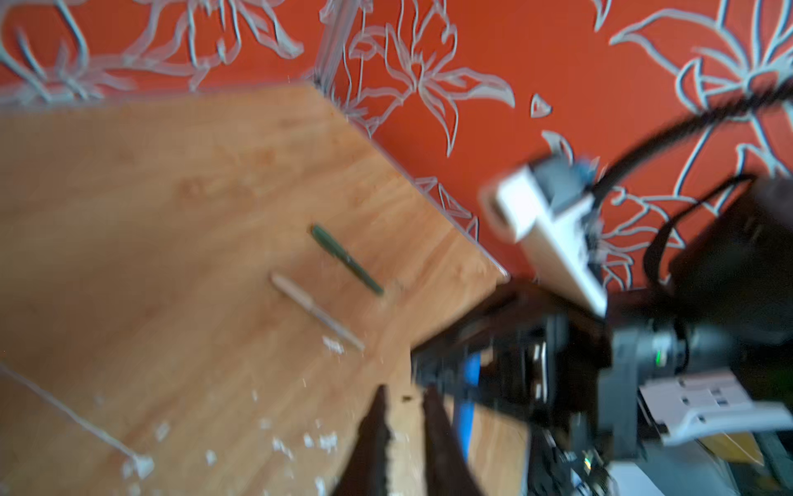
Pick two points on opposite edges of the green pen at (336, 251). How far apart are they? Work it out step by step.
Real size ≈ 14.0 cm
Endpoints: (310, 225), (380, 295)
Size in pixels = √((380 - 310)² + (295 - 225)²) = 99 px
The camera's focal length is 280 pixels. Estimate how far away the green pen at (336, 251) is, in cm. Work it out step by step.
Distance = focal length × real size / size in pixels = 280 × 14.0 / 99 = 39.6 cm
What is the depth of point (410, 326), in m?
0.410
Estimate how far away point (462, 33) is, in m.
0.531
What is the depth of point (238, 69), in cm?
51.1
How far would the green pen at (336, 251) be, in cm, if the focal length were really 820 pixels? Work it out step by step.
Distance = focal length × real size / size in pixels = 820 × 14.0 / 99 = 116.0 cm
